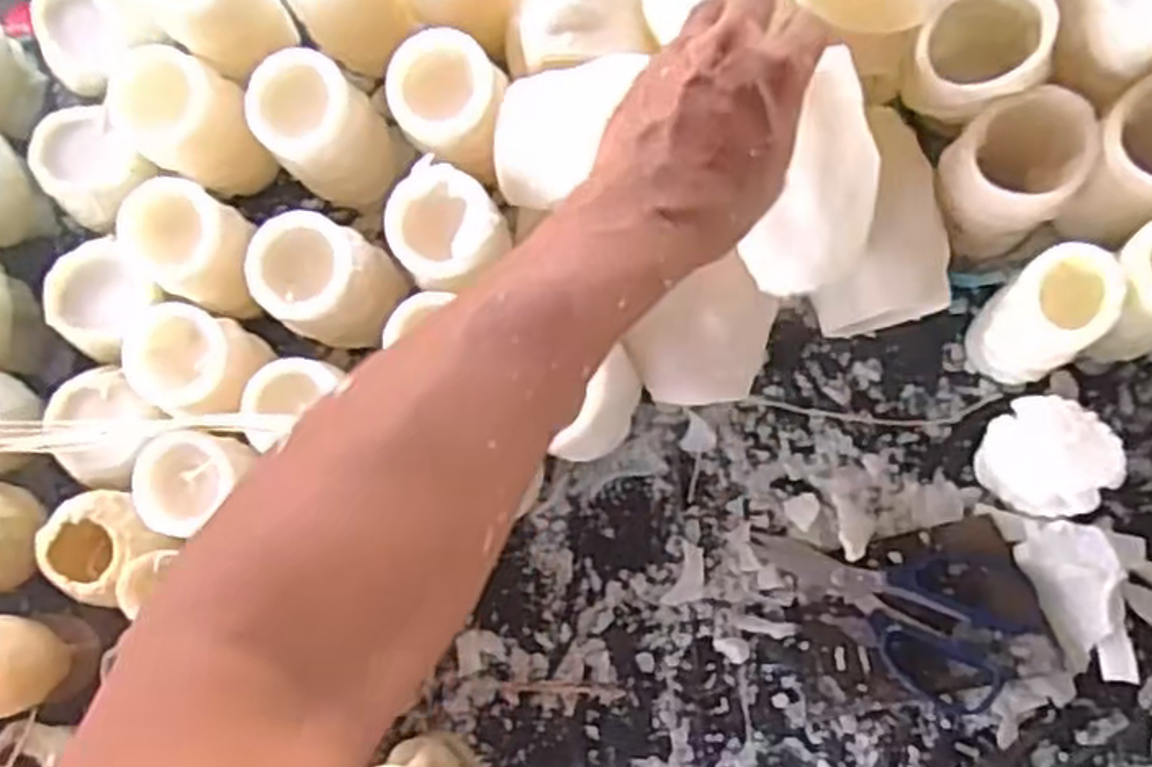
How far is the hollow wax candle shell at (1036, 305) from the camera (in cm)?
54.9
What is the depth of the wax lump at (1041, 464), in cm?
54.4
